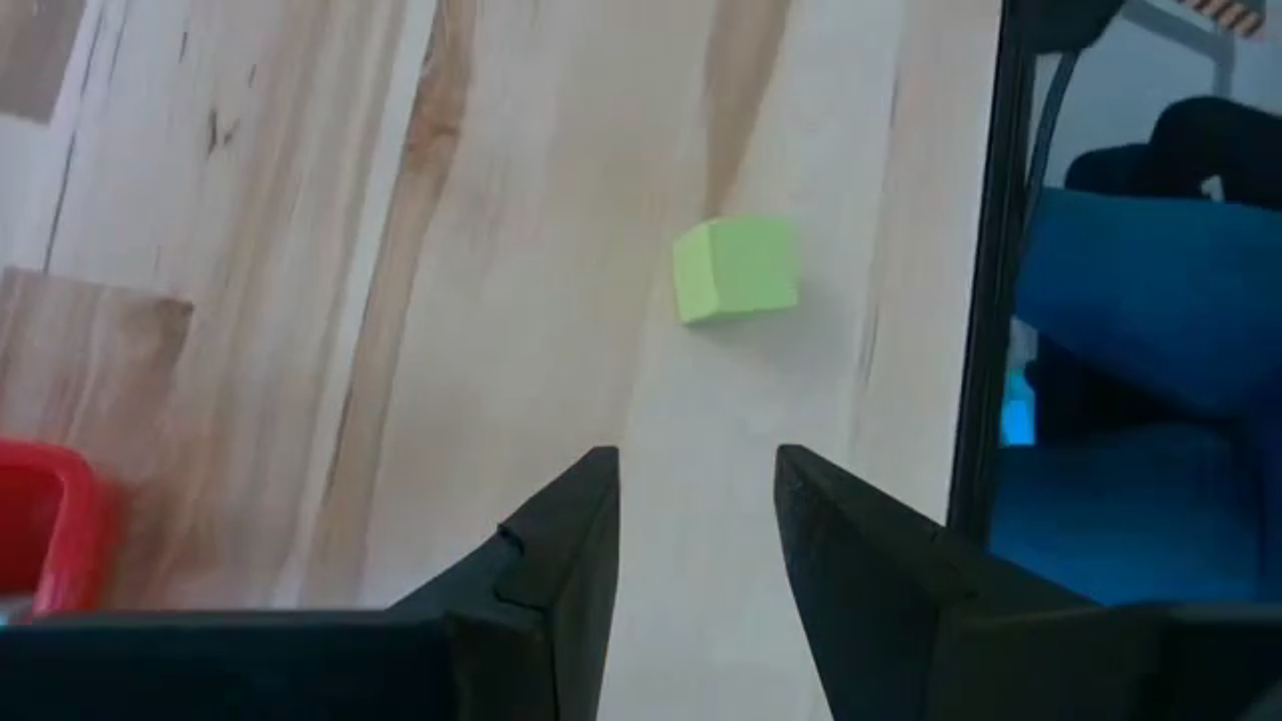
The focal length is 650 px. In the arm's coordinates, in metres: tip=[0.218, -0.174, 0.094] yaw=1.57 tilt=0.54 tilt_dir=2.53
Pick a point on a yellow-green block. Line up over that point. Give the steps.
Yellow-green block: pixel (732, 257)
Where the gripper would land: (568, 453)
Offset right in the image ≈ 0.044 m
Offset up in the image ≈ 0.061 m
Image right, in the arm's axes = (cos(yaw), sin(yaw)) = (cos(1.57), sin(1.57)) = (0.001, 1.000)
Image up, in the arm's axes = (-sin(yaw), cos(yaw)) = (-1.000, 0.001)
Move = offset right × image right + offset up × image up = 0.044 × (0.001, 1.000) + 0.061 × (-1.000, 0.001) = (-0.061, 0.044) m
New position = tip + move = (0.218, -0.174) + (-0.061, 0.044) = (0.157, -0.130) m
Distance to move = √((-0.061)² + 0.044²) = 0.075 m
Lined up before the move (within 0.02 m)? 0.075 ≥ 0.02, so no
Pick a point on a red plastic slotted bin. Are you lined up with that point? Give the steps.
Red plastic slotted bin: pixel (73, 533)
Where the gripper would land: (568, 453)
Offset right in the image ≈ -0.121 m
Offset up in the image ≈ -0.014 m
Image right, in the arm's axes = (cos(yaw), sin(yaw)) = (cos(1.57), sin(1.57)) = (0.001, 1.000)
Image up, in the arm's axes = (-sin(yaw), cos(yaw)) = (-1.000, 0.001)
Move = offset right × image right + offset up × image up = -0.121 × (0.001, 1.000) + (-0.014) × (-1.000, 0.001) = (0.014, -0.121) m
New position = tip + move = (0.218, -0.174) + (0.014, -0.121) = (0.232, -0.295) m
Distance to move = √(0.014² + (-0.121)²) = 0.122 m
Lined up (within 0.02 m)? 0.122 ≥ 0.02, so no
